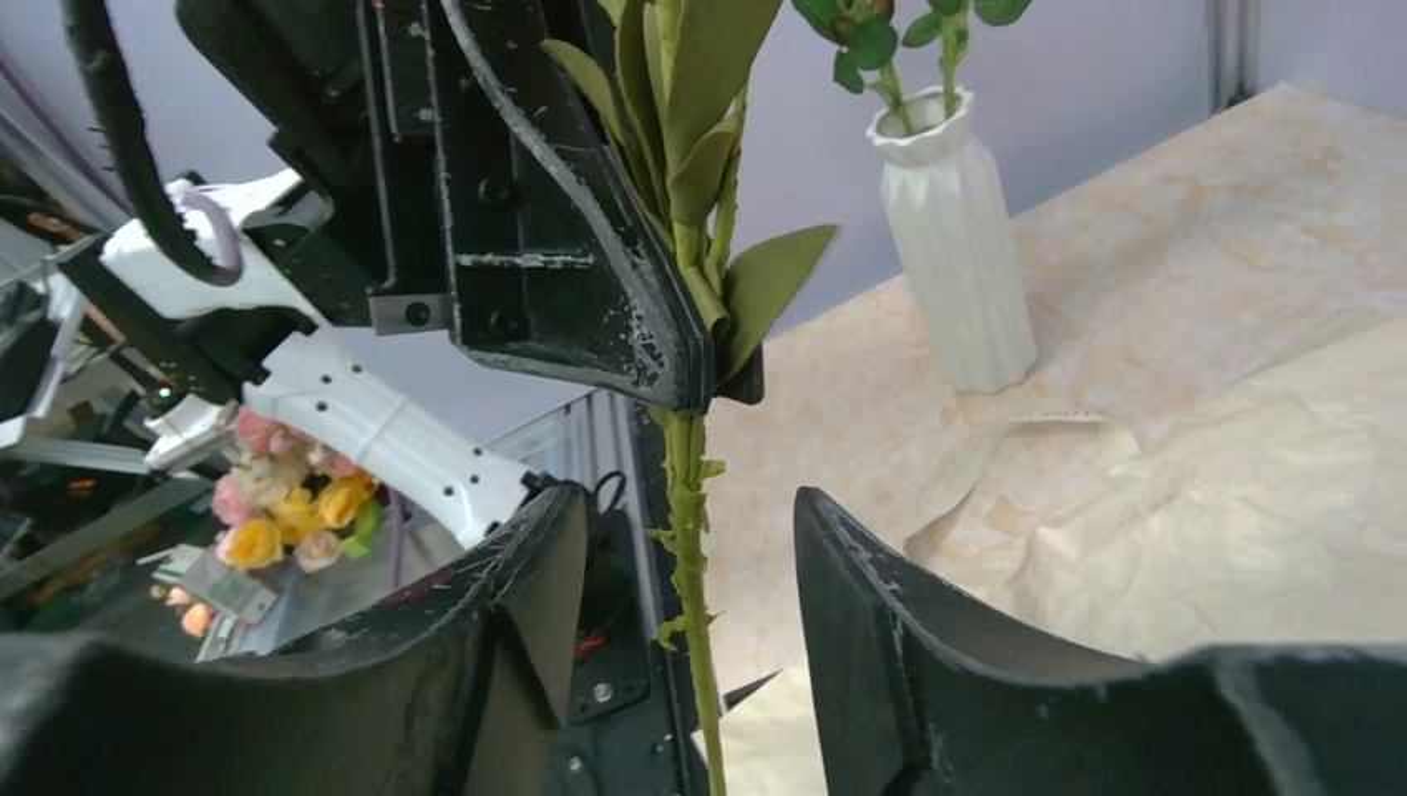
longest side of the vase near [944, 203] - 24.4 centimeters.
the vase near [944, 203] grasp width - 7.8 centimeters.
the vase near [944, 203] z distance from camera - 48.2 centimeters.
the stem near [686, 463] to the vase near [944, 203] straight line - 41.2 centimeters.
